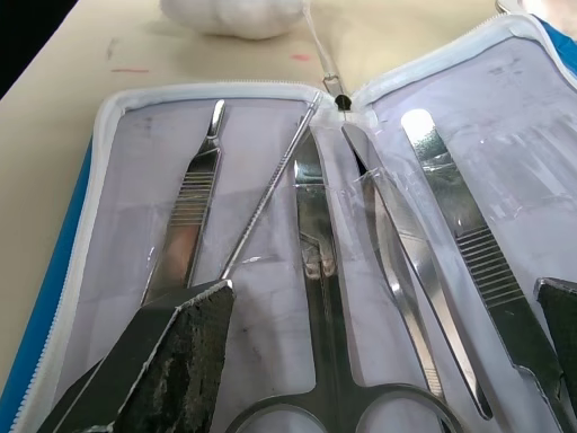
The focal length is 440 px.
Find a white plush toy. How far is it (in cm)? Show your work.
Position in the image: (250, 19)
Opposite edges: (172, 19), (299, 19)
Size in pixels = 299 − 172 = 127 px
Physical size ≈ 6.1 cm
Distance from the camera = focal length × physical size / size in pixels = 440 × 6.1 / 127 = 21.1 cm
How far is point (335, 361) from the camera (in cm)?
9.2
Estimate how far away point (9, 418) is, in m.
0.085
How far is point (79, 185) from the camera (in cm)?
13.2
